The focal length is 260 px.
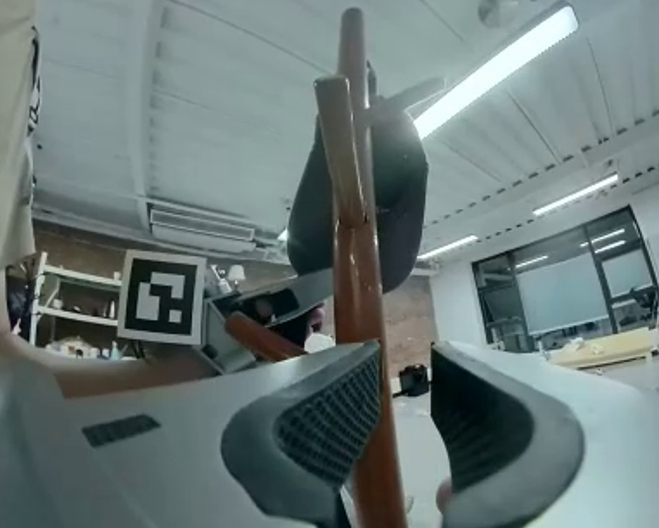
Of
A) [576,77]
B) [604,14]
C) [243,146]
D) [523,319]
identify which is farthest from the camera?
[523,319]

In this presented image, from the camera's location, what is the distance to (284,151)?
7.525 feet

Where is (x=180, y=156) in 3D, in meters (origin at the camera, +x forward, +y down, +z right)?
(2.367, -0.965, -1.492)

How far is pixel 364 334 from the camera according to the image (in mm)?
164

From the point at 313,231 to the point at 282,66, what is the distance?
174.4 centimetres

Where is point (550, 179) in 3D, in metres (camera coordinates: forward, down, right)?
(2.305, -0.968, 2.657)

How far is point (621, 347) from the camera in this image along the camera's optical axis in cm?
139.5

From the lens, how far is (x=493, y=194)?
9.757 ft

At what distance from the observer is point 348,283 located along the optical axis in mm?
170

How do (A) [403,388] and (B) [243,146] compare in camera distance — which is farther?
(A) [403,388]

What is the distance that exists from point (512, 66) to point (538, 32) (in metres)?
0.232

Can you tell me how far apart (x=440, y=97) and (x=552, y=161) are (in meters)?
2.201

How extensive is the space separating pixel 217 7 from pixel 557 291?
19.119ft

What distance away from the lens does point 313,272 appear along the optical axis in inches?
9.83

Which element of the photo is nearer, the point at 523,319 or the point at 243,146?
the point at 243,146

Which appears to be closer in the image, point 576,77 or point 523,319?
point 576,77

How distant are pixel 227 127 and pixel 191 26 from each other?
885 mm

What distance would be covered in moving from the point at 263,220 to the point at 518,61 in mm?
3495

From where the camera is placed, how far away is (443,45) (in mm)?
1142

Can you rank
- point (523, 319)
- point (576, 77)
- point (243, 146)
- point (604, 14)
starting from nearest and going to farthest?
1. point (604, 14)
2. point (576, 77)
3. point (243, 146)
4. point (523, 319)

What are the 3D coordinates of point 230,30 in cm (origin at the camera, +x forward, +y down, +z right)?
(118.4, -130.1, -67.2)

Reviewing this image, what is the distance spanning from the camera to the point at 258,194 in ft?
10.090

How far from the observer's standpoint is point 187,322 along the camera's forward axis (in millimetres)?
197
